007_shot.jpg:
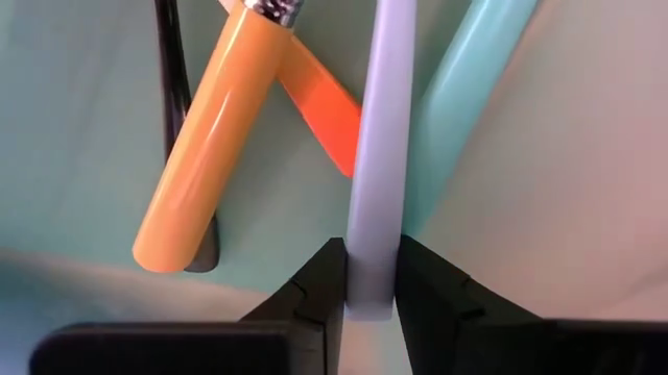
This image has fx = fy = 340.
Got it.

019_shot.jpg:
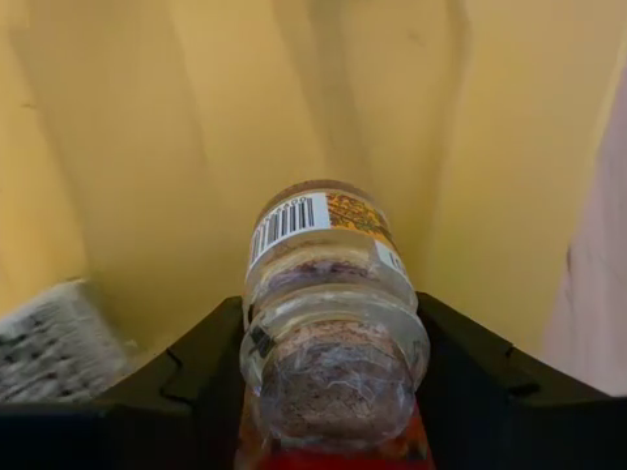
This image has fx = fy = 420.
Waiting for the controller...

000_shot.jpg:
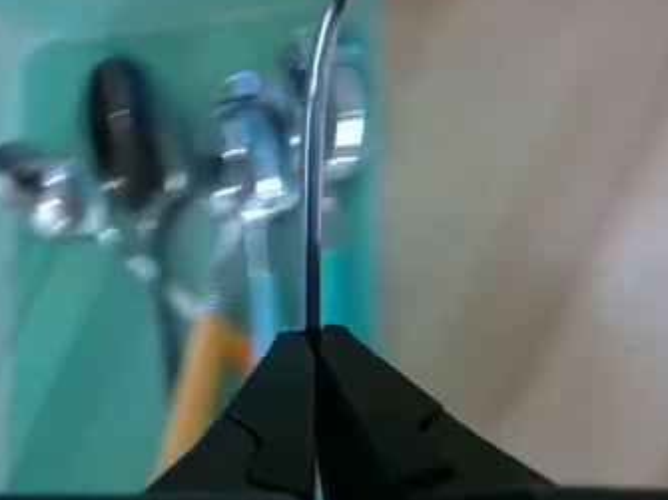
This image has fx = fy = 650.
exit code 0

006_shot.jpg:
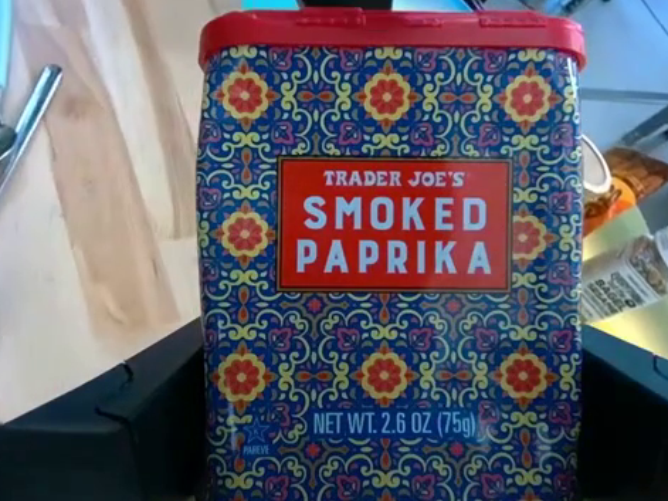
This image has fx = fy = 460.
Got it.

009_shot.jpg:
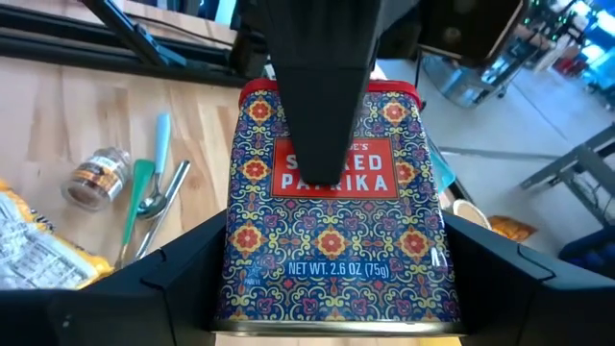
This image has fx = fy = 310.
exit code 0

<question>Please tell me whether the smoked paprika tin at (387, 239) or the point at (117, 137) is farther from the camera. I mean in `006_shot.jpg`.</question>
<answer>the point at (117, 137)</answer>
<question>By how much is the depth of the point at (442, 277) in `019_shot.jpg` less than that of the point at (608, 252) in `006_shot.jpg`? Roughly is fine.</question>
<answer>0.23 m</answer>
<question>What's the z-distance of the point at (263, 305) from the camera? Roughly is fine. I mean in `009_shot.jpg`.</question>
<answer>approximately 0.07 m</answer>
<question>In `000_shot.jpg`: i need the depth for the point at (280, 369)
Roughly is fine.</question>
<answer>approximately 0.09 m</answer>
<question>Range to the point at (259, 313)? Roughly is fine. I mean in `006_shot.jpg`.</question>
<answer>approximately 0.07 m</answer>
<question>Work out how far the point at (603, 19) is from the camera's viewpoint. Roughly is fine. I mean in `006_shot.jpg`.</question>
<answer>approximately 3.35 m</answer>
